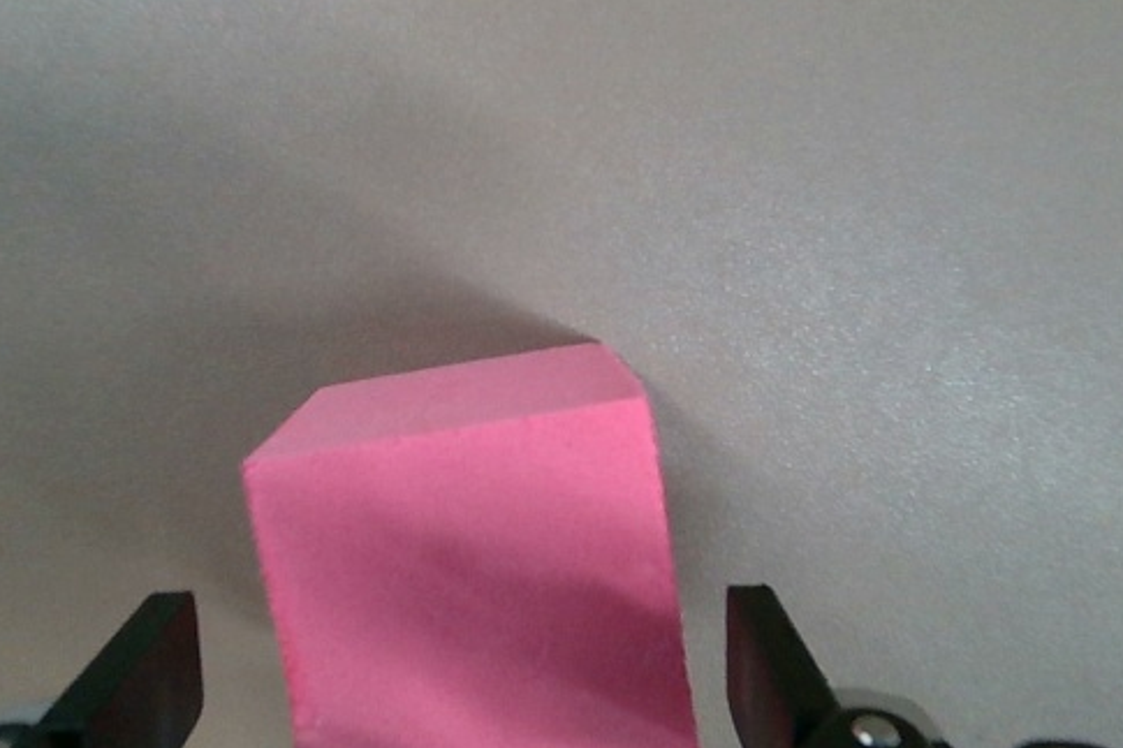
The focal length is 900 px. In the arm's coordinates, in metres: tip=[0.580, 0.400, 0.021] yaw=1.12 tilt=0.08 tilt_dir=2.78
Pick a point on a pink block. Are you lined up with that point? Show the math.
Pink block: at (459, 519)
Going straight down, the gripper lands at: (465, 600)
Error right in the image ≈ 0.002 m
Error up in the image ≈ 0.026 m
Image right, in the arm's axes = (cos(yaw), sin(yaw)) = (cos(1.12), sin(1.12)) = (0.436, 0.900)
Image up, in the arm's axes = (-sin(yaw), cos(yaw)) = (-0.900, 0.436)
Move = error right × image right + error up × image up = 0.002 × (0.436, 0.900) + 0.026 × (-0.900, 0.436) = (-0.023, 0.013) m
Target = tip + move = (0.580, 0.400) + (-0.023, 0.013) = (0.557, 0.413) m
Distance to move = √((-0.023)² + 0.013²) = 0.026 m
Lined up (within 0.02 m)? 0.026 ≥ 0.02, so no
